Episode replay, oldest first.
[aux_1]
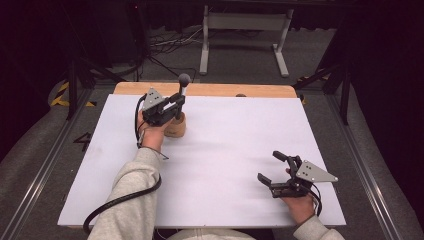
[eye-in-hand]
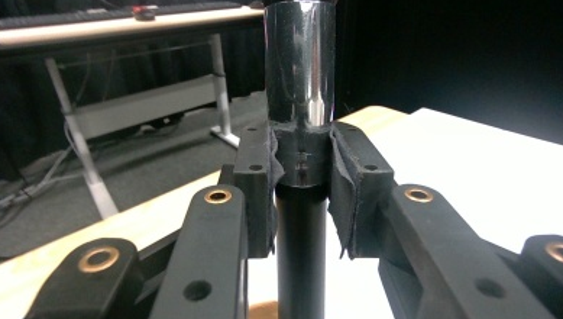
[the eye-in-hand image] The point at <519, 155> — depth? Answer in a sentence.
Along the camera's viewing axis, the point at <519, 155> is 417 mm out.
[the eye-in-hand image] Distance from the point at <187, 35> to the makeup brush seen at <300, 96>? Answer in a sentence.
The Euclidean distance from the makeup brush seen at <300, 96> to the point at <187, 35> measures 1076 mm.
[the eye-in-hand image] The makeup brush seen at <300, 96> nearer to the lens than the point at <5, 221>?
yes
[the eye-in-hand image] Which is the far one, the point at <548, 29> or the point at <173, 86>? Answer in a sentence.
Out of the point at <548, 29> and the point at <173, 86>, the one further from the camera is the point at <173, 86>.
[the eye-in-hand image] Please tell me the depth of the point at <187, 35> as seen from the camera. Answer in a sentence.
Seen from the camera, the point at <187, 35> lies at a depth of 1033 mm.
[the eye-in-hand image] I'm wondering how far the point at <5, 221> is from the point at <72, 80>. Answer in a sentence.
Taking depth into account, the point at <72, 80> and the point at <5, 221> are 682 mm apart.
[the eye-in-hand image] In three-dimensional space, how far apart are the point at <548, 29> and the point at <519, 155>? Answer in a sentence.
The Euclidean distance from the point at <548, 29> to the point at <519, 155> measures 566 mm.
